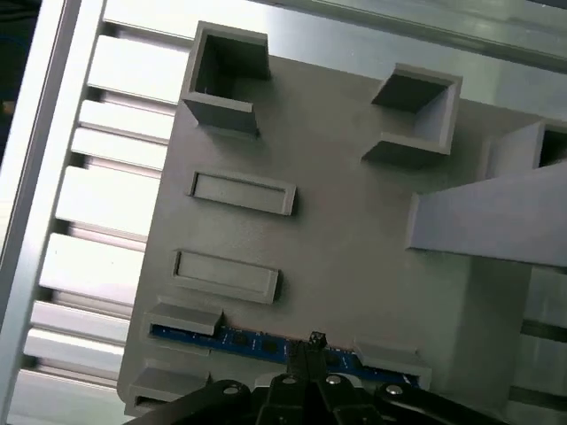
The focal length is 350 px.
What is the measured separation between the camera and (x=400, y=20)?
0.682ft

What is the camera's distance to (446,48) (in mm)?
208

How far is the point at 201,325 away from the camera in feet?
0.558

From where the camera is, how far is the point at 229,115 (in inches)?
6.65

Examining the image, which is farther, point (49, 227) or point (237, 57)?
point (49, 227)

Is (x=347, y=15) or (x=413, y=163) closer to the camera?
(x=413, y=163)

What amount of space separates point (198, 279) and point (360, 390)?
0.103m

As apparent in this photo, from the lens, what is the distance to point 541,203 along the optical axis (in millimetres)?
101

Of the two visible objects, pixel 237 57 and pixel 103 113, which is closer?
pixel 237 57

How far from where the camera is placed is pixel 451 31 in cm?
20.9

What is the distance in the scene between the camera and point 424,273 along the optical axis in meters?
0.198

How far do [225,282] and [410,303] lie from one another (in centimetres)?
10.4

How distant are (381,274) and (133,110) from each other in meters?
0.170

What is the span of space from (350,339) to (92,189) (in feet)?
0.555

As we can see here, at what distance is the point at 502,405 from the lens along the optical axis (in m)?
0.197

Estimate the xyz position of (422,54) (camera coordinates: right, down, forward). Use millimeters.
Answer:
(83, -97, 207)

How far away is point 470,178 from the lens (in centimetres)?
20.0

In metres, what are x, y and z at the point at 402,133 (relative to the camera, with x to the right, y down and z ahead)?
(0.068, -0.048, 0.199)

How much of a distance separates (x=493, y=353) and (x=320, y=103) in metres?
0.173

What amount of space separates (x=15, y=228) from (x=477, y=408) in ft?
0.914

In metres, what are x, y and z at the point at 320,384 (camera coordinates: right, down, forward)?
(0.012, 0.055, 0.114)
